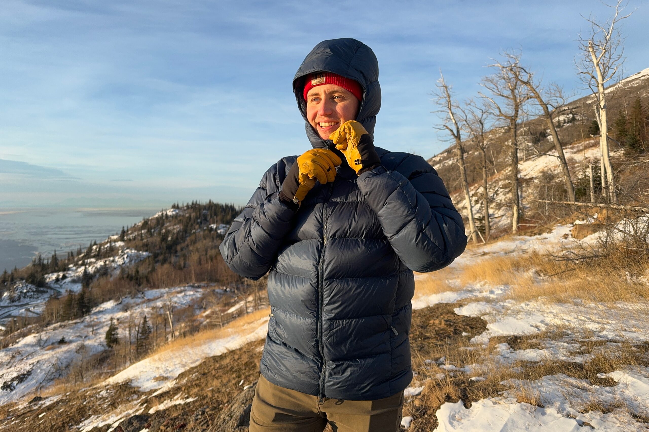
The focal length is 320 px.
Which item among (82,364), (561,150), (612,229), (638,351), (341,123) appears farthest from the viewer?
(82,364)

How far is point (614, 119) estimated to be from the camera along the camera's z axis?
36969 millimetres

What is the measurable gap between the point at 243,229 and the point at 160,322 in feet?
293

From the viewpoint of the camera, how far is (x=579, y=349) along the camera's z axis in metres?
4.20

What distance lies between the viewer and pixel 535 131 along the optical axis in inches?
1737

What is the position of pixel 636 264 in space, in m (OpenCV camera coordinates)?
(7.29, 1.13, 7.60)

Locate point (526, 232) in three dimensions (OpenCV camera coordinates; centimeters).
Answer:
(1130, 90, 1814)

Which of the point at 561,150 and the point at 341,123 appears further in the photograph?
the point at 561,150

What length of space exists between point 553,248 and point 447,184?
171 ft

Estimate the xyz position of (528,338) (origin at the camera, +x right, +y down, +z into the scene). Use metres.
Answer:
(3.16, 1.89, 5.03)

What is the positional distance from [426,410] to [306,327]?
99.9 inches

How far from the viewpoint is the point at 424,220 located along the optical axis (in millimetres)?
1584

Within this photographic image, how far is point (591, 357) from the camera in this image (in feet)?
12.5

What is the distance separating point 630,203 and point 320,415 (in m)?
9.86

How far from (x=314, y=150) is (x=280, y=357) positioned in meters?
1.19

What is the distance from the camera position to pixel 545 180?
19.4 m

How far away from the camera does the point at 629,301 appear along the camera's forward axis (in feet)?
20.1

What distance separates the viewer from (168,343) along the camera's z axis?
1845cm

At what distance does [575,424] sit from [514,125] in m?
20.6

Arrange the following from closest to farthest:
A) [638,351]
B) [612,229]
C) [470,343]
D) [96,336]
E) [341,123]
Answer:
[341,123], [638,351], [470,343], [612,229], [96,336]

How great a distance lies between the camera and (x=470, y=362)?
4414 millimetres

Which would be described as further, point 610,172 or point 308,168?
point 610,172

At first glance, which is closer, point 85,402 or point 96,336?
point 85,402
